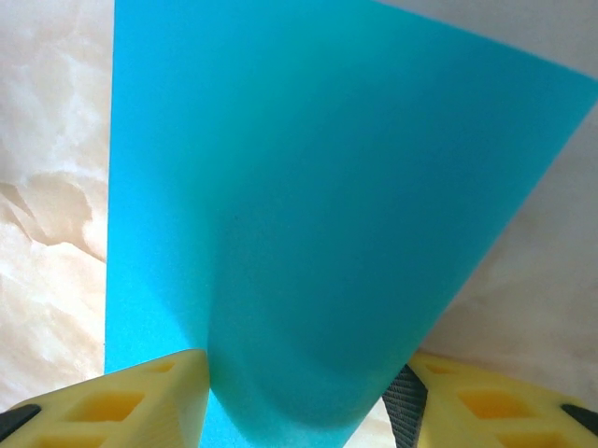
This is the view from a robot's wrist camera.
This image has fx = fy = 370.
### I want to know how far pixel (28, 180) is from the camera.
about 11.3cm

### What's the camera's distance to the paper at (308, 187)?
about 7.3cm

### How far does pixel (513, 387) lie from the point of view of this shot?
about 6.9cm

